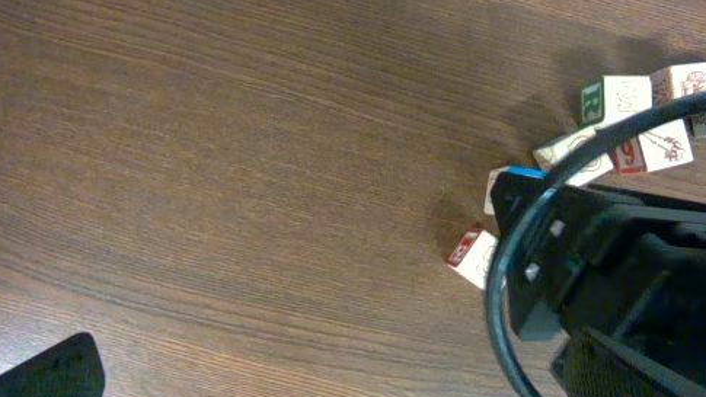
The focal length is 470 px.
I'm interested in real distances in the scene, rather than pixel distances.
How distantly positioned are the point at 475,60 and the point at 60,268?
0.317m

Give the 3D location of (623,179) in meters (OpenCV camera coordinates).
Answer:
(0.189, -0.013, 0.333)

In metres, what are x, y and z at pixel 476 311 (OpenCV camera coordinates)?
(0.084, 0.077, 0.324)

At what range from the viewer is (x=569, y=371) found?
96mm

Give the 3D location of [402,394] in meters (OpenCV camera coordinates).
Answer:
(0.033, 0.132, 0.320)

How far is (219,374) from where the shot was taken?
1.029 ft

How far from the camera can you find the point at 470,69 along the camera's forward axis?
13.00 inches

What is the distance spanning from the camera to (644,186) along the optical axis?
334mm

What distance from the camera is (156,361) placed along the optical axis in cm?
31.2

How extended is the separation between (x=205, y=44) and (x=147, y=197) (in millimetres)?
112

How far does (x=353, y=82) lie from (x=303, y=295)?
15.0 cm

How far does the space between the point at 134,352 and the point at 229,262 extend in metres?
0.087

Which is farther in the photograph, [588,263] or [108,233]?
[108,233]

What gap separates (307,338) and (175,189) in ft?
0.440

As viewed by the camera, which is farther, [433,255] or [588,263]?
[433,255]

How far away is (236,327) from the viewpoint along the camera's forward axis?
31.5 centimetres

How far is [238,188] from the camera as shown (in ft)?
1.045

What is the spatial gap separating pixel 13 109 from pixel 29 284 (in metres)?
0.119

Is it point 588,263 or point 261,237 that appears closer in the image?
point 588,263

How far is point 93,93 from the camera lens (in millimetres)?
315

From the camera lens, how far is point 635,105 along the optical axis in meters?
0.303
